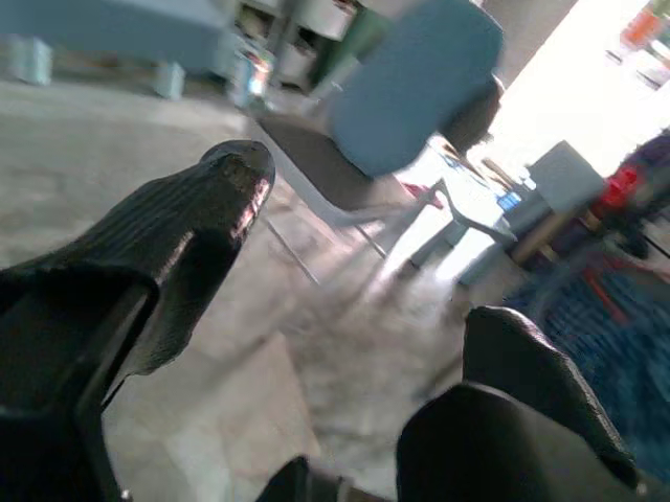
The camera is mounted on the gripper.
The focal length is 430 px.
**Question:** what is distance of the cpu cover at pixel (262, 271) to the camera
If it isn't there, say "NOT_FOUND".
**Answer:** NOT_FOUND

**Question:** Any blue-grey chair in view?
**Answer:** Yes

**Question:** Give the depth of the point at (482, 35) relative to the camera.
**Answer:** 0.865 m.

